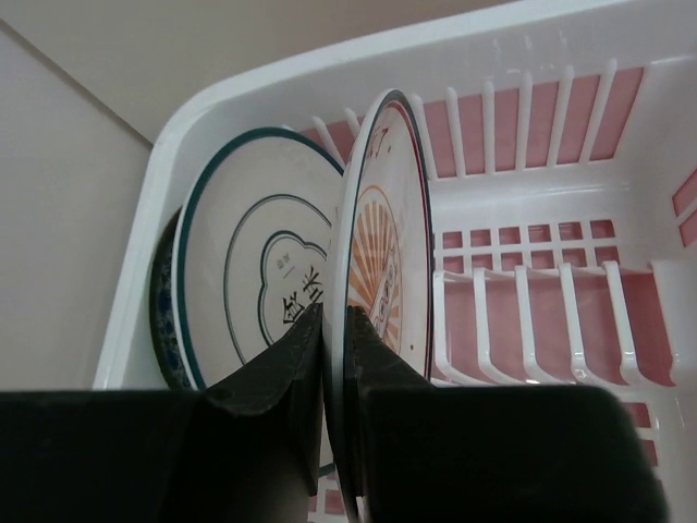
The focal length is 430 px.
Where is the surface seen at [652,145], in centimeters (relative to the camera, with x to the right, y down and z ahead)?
(17.9, -7.2, 25.0)

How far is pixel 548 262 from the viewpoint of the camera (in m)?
0.29

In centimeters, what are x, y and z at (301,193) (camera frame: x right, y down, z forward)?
(-2.8, -4.1, 23.8)

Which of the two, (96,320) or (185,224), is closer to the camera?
(185,224)

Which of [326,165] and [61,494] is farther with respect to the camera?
[326,165]

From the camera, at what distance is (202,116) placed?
243 mm

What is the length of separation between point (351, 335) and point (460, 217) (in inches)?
8.89

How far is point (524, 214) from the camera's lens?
0.991 ft

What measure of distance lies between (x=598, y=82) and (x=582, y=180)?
0.08 m

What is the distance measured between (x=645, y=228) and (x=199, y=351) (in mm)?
274

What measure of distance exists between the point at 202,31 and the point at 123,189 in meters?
0.20

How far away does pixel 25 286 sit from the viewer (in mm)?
343

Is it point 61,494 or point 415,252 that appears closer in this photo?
point 61,494

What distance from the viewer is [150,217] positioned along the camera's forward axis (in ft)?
0.73

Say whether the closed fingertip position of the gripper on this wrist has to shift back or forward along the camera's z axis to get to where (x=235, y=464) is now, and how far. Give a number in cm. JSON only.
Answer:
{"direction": "back", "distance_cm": 10.2}

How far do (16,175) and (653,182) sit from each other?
0.47 metres

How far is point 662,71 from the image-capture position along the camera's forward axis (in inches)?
8.34

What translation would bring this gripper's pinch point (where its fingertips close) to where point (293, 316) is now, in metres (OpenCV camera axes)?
(-0.025, 0.010, 0.075)

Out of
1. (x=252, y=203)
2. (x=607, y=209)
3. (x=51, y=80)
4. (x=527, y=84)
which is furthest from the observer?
(x=51, y=80)

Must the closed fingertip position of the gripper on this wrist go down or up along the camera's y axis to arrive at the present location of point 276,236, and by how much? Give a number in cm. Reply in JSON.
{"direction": "up", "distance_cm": 3.2}

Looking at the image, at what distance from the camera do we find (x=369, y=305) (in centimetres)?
19.2

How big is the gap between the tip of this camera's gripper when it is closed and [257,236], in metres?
0.08

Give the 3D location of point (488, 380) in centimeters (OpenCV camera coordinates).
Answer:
(8.5, 7.1, 26.5)

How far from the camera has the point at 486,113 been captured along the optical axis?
0.810ft

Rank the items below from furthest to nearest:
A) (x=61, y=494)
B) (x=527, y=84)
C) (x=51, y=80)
(x=51, y=80) > (x=527, y=84) > (x=61, y=494)

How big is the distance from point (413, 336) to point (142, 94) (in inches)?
13.47

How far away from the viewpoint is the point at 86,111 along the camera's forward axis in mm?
402
